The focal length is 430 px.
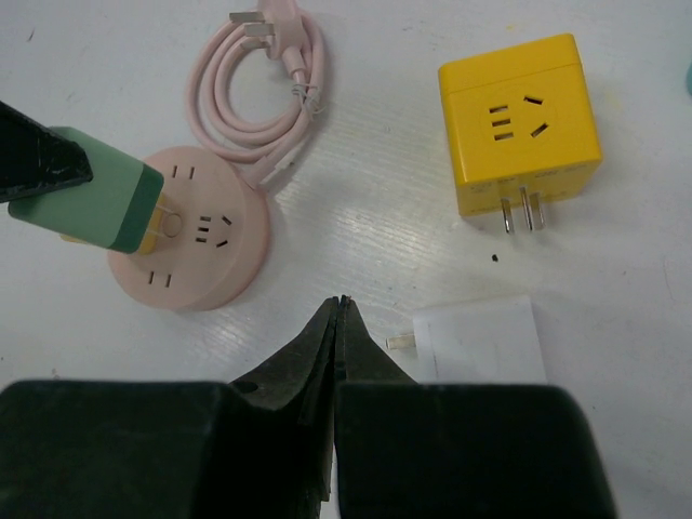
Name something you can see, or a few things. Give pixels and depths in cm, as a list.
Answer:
- yellow cube socket [519, 123]: 17.7 cm
- white adapter block [481, 342]: 19.4 cm
- plug [81, 205]: 16.7 cm

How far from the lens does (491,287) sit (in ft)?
0.74

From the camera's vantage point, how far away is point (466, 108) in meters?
0.18

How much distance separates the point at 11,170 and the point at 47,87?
0.26m

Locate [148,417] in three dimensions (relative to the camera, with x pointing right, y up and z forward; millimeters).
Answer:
(-16, -12, 32)

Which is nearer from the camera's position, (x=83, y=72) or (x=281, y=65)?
(x=281, y=65)

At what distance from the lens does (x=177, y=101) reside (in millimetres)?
302

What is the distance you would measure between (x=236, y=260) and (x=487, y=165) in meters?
0.14

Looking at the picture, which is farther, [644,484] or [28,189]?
[644,484]

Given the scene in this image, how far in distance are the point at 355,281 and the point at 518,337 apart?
9.5 cm

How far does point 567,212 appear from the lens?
0.726 feet

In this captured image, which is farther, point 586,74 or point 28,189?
point 586,74

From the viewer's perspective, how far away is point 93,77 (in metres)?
0.33

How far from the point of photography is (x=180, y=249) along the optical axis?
24.9 cm

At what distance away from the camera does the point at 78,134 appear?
164 mm

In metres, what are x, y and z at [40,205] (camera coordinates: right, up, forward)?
(-0.117, 0.019, 0.156)

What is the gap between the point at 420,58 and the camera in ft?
0.84

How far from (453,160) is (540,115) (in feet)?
0.13
